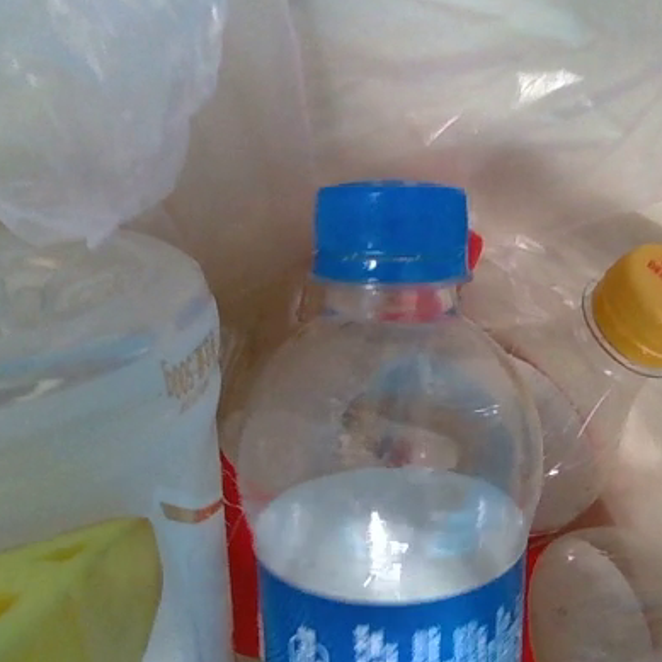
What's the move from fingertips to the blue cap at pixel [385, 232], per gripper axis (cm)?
left: 0.6 centimeters, up: 2.9 centimeters, forward: 4.9 centimeters
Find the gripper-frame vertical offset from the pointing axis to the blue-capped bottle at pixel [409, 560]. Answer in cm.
down: 2.5 centimeters
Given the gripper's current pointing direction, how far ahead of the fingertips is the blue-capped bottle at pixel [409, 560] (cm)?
about 2.1 centimeters
